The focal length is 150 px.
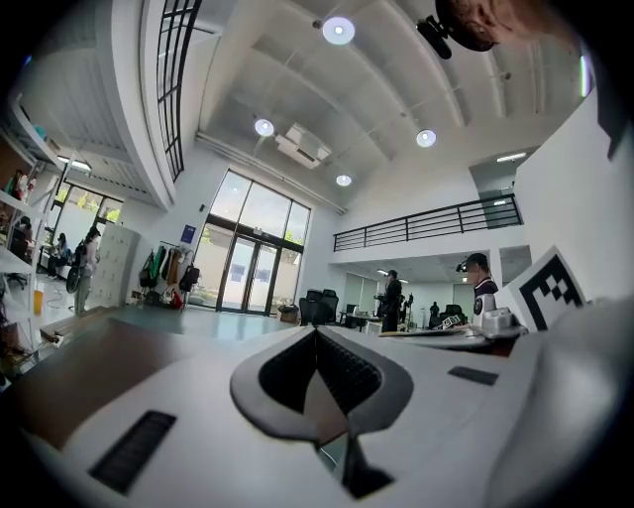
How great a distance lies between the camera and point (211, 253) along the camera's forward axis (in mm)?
3851

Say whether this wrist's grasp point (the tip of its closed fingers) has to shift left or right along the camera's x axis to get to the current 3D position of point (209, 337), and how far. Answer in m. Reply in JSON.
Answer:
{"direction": "left", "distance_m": 1.867}

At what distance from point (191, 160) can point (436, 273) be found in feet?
30.263

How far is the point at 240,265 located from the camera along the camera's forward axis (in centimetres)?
438.2

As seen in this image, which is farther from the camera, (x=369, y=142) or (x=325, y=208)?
(x=325, y=208)

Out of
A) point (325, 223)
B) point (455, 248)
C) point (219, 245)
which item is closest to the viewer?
point (455, 248)

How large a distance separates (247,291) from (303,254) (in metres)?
2.441

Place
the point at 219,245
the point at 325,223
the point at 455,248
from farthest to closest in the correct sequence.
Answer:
the point at 325,223
the point at 219,245
the point at 455,248

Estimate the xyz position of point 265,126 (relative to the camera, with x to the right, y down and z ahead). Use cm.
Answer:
(-132.7, -340.4, 319.3)

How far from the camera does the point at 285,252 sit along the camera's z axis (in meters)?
5.434

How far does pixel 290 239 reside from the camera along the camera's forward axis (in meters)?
5.605

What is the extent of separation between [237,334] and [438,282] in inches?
330.99

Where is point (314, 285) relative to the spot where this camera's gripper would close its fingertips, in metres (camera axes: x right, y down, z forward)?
(-0.047, 1.189, 5.606)

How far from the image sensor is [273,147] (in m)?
4.646

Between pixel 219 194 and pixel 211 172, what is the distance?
2.473ft

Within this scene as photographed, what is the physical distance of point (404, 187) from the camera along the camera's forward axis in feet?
14.617

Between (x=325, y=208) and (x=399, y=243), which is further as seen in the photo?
(x=325, y=208)

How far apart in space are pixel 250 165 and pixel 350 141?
352.1cm

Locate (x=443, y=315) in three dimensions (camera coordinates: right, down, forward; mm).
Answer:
(2293, 1109, 2089)

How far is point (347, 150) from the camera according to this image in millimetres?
4760

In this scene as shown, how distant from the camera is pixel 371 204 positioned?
17.713 ft

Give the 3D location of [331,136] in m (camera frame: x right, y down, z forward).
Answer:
(0.542, -3.999, 4.339)

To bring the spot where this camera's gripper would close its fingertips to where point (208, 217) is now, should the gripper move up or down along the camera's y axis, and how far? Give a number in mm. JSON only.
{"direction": "up", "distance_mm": 1106}

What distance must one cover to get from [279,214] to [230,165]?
7.994 ft

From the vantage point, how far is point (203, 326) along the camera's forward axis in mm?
2447

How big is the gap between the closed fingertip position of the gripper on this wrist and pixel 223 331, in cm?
342.4
